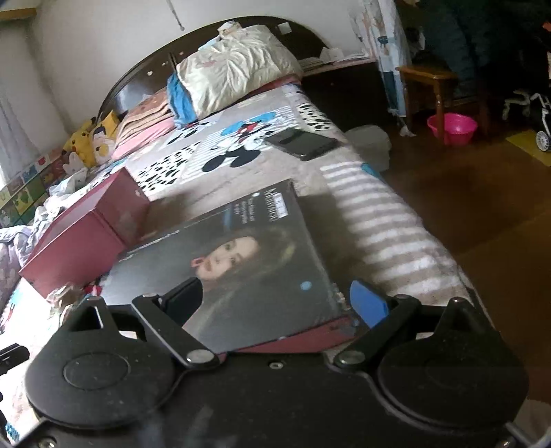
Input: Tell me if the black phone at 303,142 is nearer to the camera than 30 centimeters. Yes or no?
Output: No
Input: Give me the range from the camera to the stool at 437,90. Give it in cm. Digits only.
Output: 89.0
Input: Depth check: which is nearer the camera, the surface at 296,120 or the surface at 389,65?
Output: surface at 296,120
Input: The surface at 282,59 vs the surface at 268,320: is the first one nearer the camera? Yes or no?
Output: No
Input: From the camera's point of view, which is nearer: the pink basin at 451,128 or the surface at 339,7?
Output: pink basin at 451,128
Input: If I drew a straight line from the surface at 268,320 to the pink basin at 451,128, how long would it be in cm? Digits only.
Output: 147.4
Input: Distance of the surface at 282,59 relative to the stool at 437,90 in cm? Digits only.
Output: 76.6
